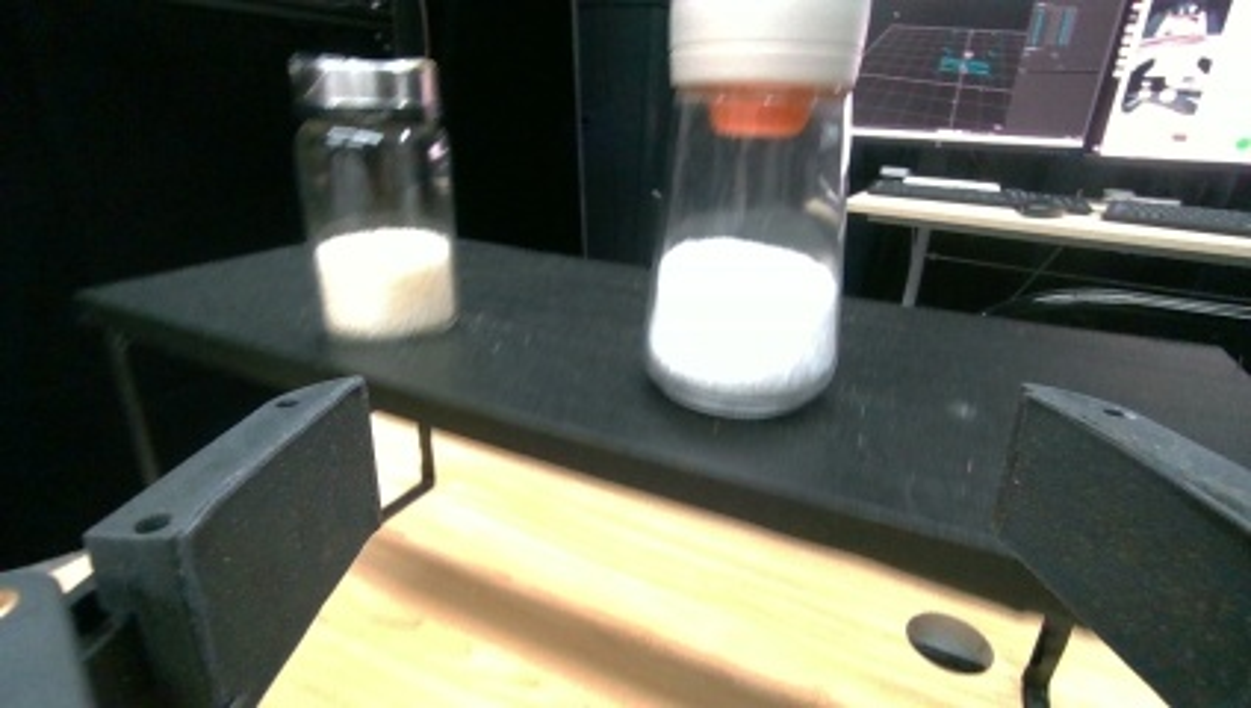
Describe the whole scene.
A black raised platform with thin legs stands over a light wooden tabletop, holding a silver-lidded jar on the left and a white-topped container with an orange part near the middle. Dark gripper fingers reach in from the lower left and right. In the background, lit monitors and keyboards can be seen on a desk at the right, while the left side is mostly dark.
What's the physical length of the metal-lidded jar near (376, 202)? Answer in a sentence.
Measured along its longest side, the metal-lidded jar near (376, 202) is about 10.0 centimetres.
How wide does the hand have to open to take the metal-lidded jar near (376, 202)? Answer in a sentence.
The estimated width of the metal-lidded jar near (376, 202) is 5.6 centimetres.
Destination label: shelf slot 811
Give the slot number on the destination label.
The slot number is 811.
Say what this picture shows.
Two clear containers partly filled with pale contents stand on a raised black surface in front of a pair of dark gripper fingers.
